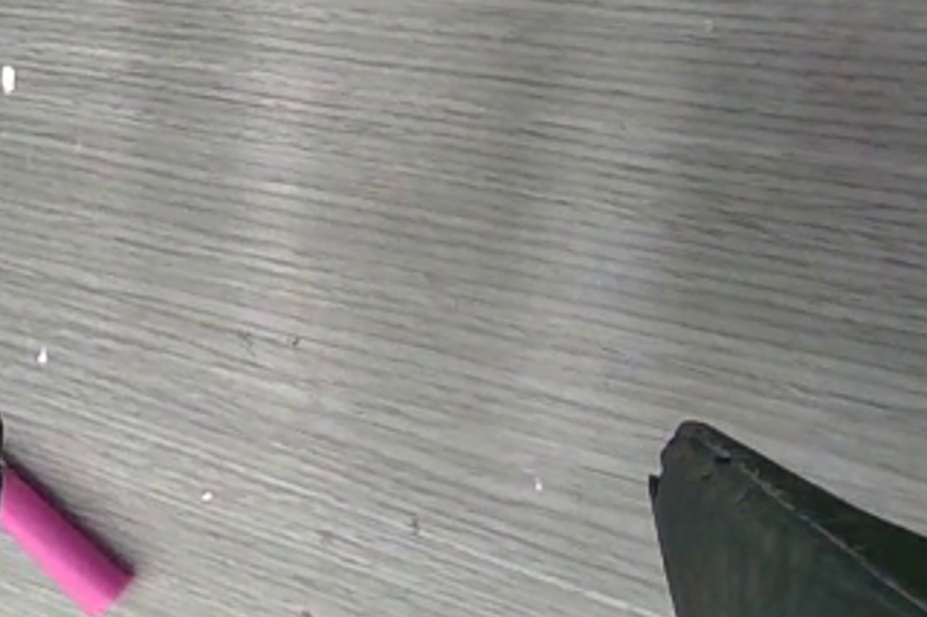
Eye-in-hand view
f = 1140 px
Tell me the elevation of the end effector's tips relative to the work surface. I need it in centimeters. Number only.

5.7

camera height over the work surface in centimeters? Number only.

17.3

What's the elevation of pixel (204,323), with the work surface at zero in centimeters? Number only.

0.0

